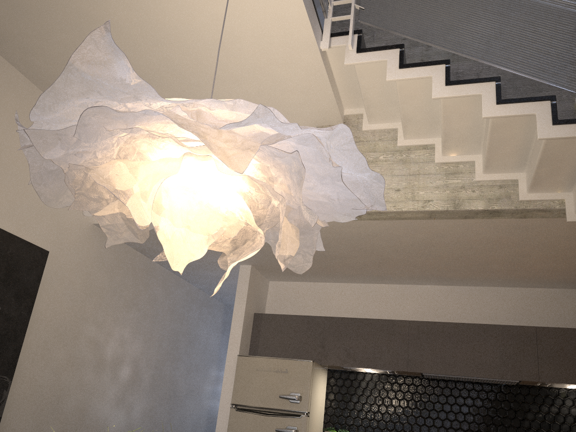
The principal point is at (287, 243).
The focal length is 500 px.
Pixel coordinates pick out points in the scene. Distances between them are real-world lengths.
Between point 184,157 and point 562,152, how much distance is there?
8.50 ft

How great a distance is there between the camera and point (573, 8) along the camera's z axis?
304 cm

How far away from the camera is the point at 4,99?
394 centimetres

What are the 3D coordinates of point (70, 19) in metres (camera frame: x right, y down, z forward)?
(-1.51, -1.55, 3.45)

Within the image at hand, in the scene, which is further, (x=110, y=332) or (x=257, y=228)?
(x=110, y=332)

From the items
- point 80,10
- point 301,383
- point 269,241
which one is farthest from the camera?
point 301,383

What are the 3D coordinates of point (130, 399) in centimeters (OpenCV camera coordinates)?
(-175, 173, 552)

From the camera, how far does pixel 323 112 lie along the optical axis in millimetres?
4145

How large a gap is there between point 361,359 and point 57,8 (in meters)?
4.09

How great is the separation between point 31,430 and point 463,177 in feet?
13.4

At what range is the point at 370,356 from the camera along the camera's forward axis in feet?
17.1

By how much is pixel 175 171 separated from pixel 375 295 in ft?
15.4

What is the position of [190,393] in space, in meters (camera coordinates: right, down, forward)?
(-1.33, 2.05, 6.82)

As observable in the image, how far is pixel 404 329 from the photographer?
17.1 ft

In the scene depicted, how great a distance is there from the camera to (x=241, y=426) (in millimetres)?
4970

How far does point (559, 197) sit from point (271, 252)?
2.68 m

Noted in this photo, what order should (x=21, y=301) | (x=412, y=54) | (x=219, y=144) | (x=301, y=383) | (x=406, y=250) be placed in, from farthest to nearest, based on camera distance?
(x=301, y=383)
(x=406, y=250)
(x=412, y=54)
(x=21, y=301)
(x=219, y=144)

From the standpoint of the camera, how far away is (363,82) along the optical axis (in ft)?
12.1

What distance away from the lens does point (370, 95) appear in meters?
3.82

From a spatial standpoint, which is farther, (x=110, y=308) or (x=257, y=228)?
(x=110, y=308)

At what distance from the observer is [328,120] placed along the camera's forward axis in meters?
4.25

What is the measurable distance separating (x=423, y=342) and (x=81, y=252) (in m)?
3.51

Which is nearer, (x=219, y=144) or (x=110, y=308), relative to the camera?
(x=219, y=144)
